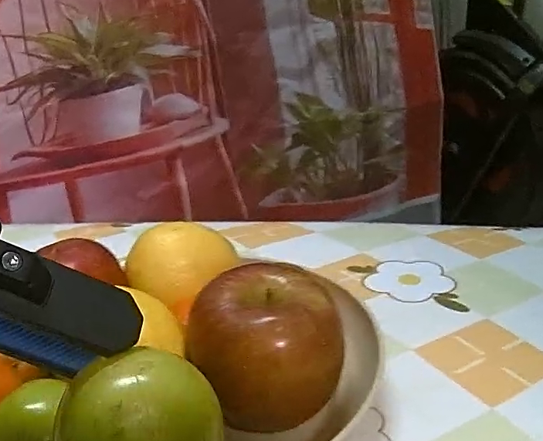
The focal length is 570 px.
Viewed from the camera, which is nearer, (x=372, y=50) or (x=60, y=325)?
(x=60, y=325)

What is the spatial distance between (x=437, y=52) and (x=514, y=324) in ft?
3.600

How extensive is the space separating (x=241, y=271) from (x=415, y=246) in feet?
0.640

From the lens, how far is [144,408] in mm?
116

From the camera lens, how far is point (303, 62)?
1.067 meters

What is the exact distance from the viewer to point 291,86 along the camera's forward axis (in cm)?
106.8

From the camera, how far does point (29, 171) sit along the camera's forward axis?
0.891 m

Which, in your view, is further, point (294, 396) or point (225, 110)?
point (225, 110)

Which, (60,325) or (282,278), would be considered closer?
(60,325)

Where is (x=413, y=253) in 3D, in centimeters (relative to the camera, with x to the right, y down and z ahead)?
(9.5, 1.9, 37.7)

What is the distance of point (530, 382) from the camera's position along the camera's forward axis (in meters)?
0.239

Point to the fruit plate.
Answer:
[358, 381]

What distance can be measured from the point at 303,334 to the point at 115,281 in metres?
0.112

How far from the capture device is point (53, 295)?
133mm

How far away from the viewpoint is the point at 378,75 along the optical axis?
114.0 cm

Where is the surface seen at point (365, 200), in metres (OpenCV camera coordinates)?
(0.199, -0.047, 1.208)

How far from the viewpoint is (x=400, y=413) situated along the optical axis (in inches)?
8.98

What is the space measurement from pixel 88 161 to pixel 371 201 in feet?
1.931
